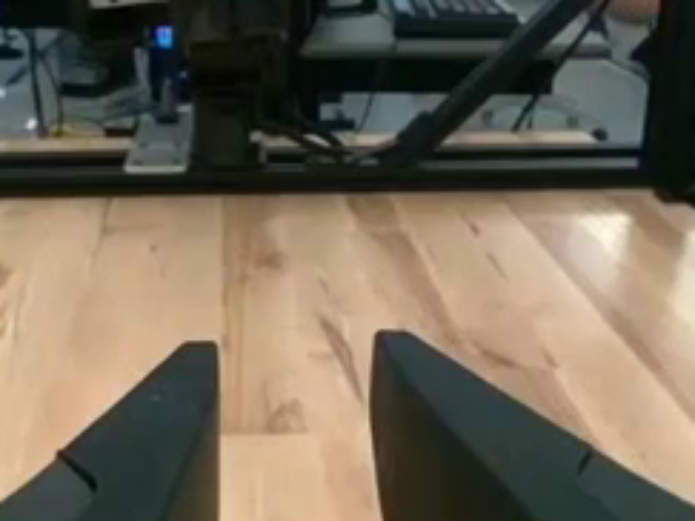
Looking at the surface at [499, 370] and the surface at [215, 72], what sits nearer the lens is the surface at [499, 370].
Measured from the camera, the surface at [387, 304] is 23in away.
The surface at [499, 370] and the surface at [387, 304] are 4in apart.
